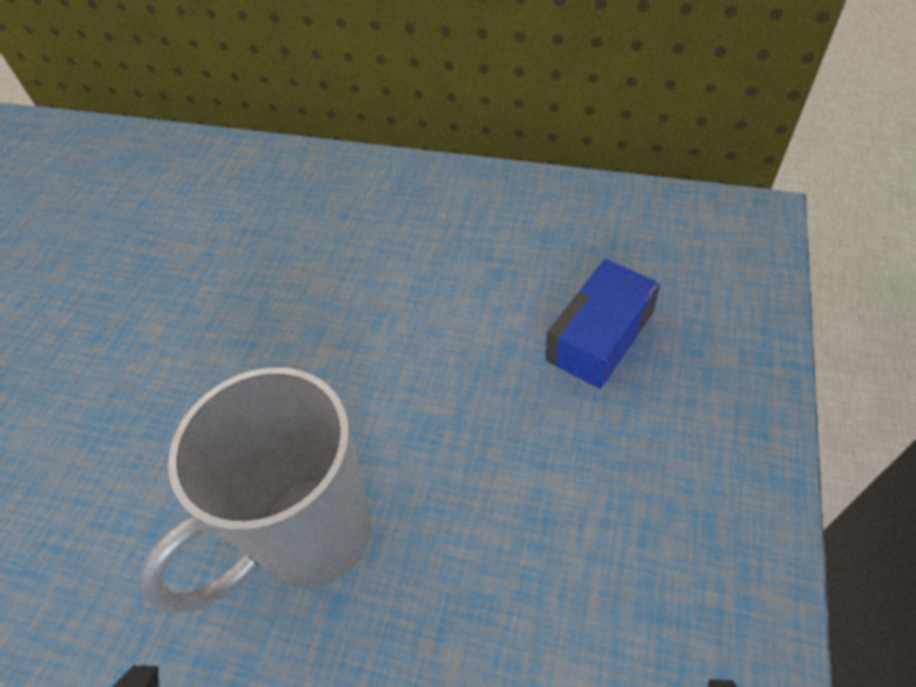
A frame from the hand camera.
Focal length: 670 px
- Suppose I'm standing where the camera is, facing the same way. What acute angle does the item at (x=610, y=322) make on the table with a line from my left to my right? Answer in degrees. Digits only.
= 54
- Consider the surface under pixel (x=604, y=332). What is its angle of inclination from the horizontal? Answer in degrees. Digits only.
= 0
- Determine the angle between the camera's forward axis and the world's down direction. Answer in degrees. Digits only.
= 36
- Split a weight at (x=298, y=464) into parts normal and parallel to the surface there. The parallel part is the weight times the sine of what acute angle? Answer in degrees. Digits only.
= 86
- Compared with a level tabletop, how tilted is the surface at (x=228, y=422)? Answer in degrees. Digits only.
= 86
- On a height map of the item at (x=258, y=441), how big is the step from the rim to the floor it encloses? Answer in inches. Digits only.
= 4
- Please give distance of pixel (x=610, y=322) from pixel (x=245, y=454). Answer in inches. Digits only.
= 9
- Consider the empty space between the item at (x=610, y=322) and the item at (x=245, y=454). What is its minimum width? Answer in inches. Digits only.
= 6
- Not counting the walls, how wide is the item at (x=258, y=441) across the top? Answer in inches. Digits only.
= 3
